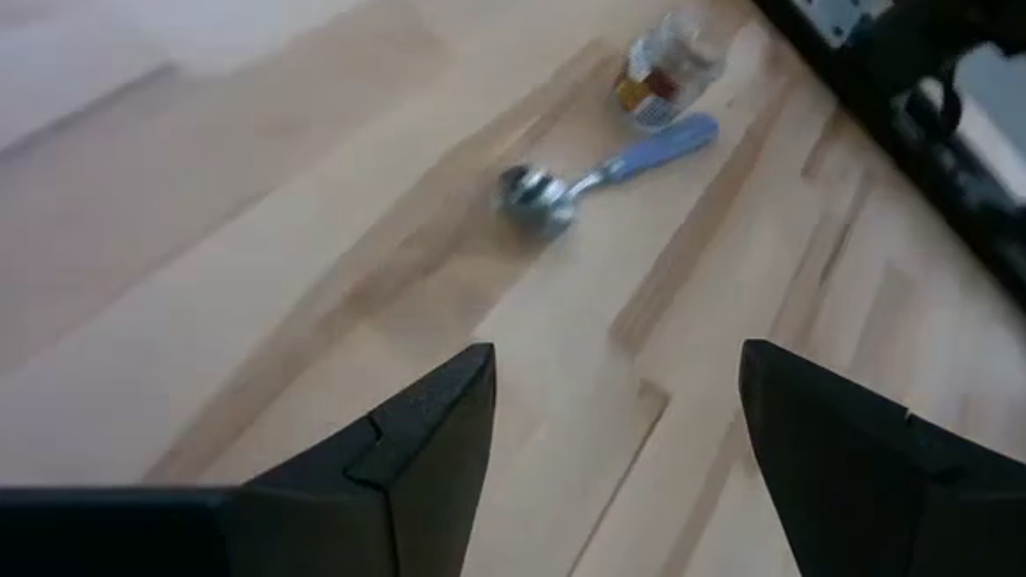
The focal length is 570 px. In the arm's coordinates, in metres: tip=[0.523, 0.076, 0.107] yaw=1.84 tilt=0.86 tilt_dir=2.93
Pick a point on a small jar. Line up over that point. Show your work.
Small jar: at (665, 66)
Going straight down, the gripper lands at: (443, 428)
Error right in the picture ≈ 0.081 m
Error up in the picture ≈ 0.164 m
Picture right, in the arm's axes = (cos(yaw), sin(yaw)) = (cos(1.84), sin(1.84)) = (-0.266, 0.964)
Picture up, in the arm's axes = (-sin(yaw), cos(yaw)) = (-0.964, -0.266)
Move = error right × picture right + error up × picture up = 0.081 × (-0.266, 0.964) + 0.164 × (-0.964, -0.266) = (-0.180, 0.034) m
New position = tip + move = (0.523, 0.076) + (-0.180, 0.034) = (0.343, 0.110) m
Distance to move = √((-0.180)² + 0.034²) = 0.183 m
Already lined up (within 0.02 m)? 0.183 ≥ 0.02, so no
